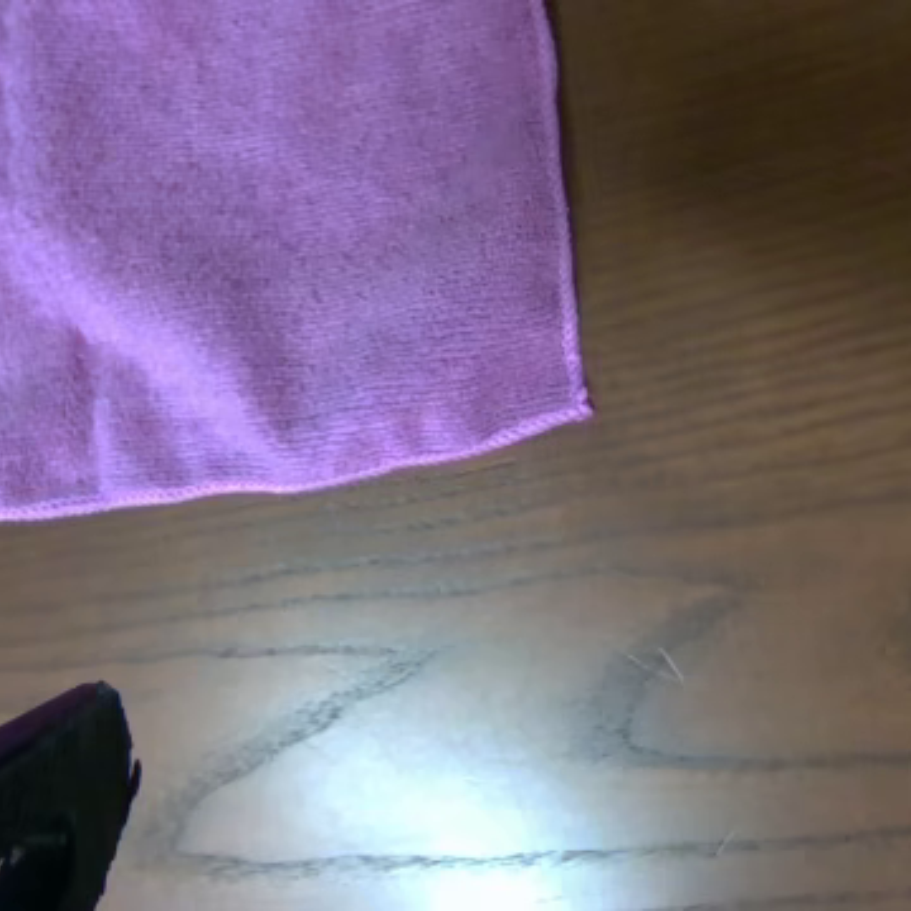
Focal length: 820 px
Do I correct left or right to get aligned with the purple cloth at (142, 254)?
Left.
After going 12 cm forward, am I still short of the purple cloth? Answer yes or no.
Yes.
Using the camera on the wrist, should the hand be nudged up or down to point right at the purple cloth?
Up.
